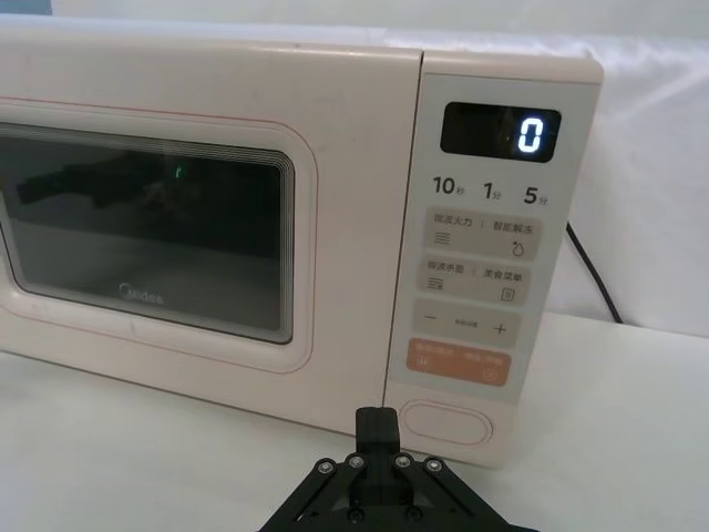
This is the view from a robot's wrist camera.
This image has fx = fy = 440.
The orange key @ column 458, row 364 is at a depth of 10 in.
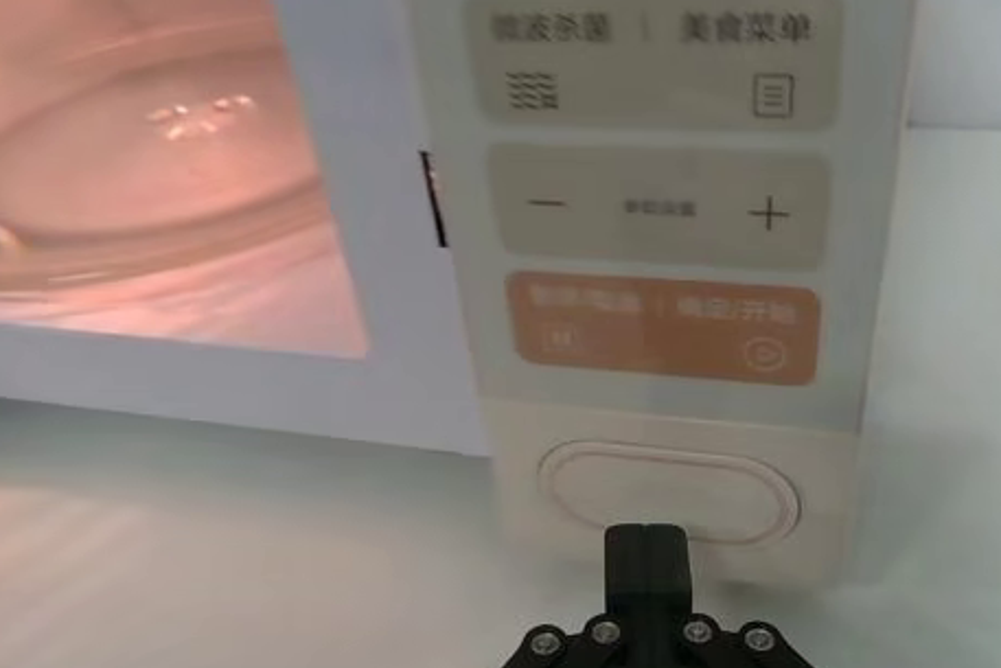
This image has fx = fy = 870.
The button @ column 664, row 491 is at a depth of 7 in.
